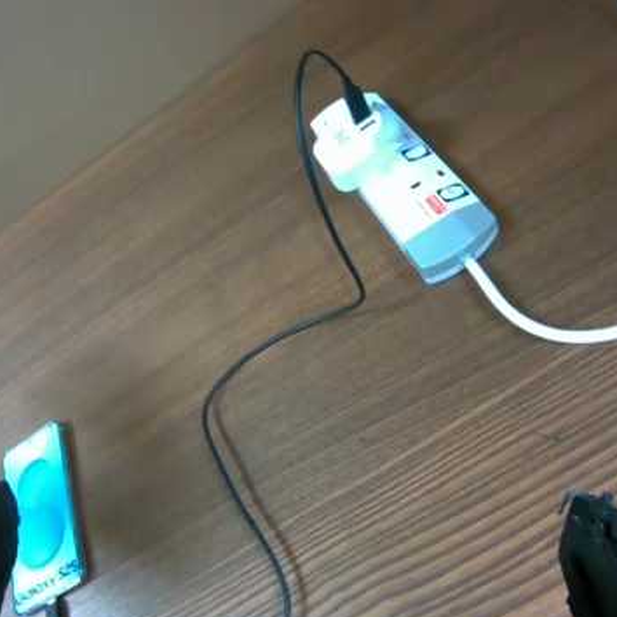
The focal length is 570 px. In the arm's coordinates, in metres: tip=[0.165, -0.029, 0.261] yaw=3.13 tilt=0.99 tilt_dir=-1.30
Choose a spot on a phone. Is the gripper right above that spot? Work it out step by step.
Phone: pixel (49, 572)
Where the gripper would land: (485, 594)
Error right in the picture ≈ -0.320 m
Error up in the picture ≈ 0.018 m
Picture right, in the arm's axes = (cos(yaw), sin(yaw)) = (cos(3.13), sin(3.13)) = (-1.000, 0.012)
Picture up, in the arm's axes = (-sin(yaw), cos(yaw)) = (-0.012, -1.000)
Move = error right × picture right + error up × picture up = -0.320 × (-1.000, 0.012) + 0.018 × (-0.012, -1.000) = (0.320, -0.022) m
Target = tip + move = (0.165, -0.029) + (0.320, -0.022) = (0.485, -0.051) m
Length of the move = √(0.320² + (-0.022)²) = 0.321 m
Lined up (within 0.02 m)? 0.321 ≥ 0.02, so no
